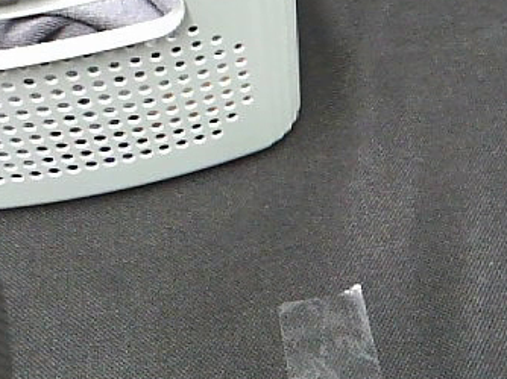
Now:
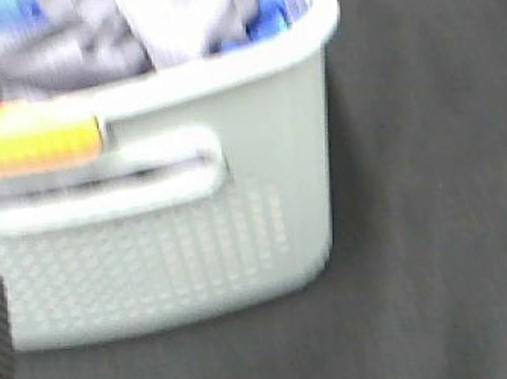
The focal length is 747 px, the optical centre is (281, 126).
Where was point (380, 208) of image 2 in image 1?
[351, 76]
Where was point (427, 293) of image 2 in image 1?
[397, 156]
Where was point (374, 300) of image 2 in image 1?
[343, 164]
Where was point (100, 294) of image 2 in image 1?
[57, 152]
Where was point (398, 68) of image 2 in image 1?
out of view
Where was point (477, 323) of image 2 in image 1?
[448, 183]
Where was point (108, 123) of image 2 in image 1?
out of view
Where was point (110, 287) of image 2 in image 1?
[66, 143]
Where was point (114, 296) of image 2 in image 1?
[72, 154]
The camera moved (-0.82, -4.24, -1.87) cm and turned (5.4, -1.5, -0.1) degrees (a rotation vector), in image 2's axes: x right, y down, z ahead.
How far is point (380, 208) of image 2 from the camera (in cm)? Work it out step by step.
Same point in image 1: (351, 76)
Lens distortion: small
Without the rotation = (351, 76) rotated by (-5.4, 1.5, 0.1) degrees = (371, 147)
Disparity in y = 147 − 208 = -61 px
Pixels from centre = 147 − 126 = 21 px
Depth = (focal length × move down − pixels from centre × move ahead) / disparity = (747 × (-4.24) − 21 × (-1.87)) / (-61) = (-3167.28 − (-39.27)) / (-61) = -3128.01 / (-61) = 51.3 cm
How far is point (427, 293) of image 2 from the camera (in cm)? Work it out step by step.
Same point in image 1: (397, 156)
Lens distortion: small
Without the rotation = (397, 156) rotated by (-5.4, 1.5, 0.1) degrees = (418, 228)
Disparity in y = 228 − 293 = -65 px
Pixels from centre = 228 − 126 = 102 px
Depth = (focal length × move down − pixels from centre × move ahead) / disparity = (747 × (-4.24) − 102 × (-1.87)) / (-65) = (-3167.28 − (-190.74)) / (-65) = -2976.54 / (-65) = 45.8 cm
